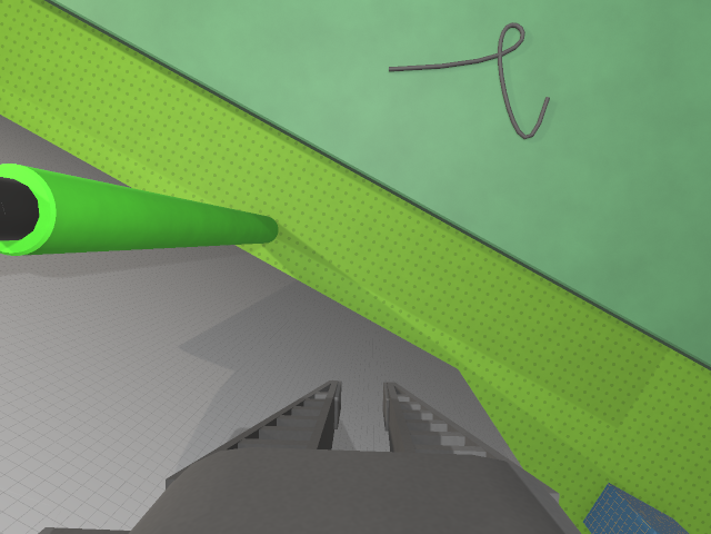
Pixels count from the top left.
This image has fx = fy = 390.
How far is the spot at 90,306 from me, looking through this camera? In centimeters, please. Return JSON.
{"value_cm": 48.1}
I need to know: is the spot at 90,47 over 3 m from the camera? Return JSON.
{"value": false}
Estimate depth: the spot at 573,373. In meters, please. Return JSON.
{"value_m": 1.280}
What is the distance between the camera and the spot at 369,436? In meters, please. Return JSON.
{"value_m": 0.541}
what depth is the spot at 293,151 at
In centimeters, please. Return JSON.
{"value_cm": 126.6}
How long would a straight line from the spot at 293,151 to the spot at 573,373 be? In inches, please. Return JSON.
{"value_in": 45.8}
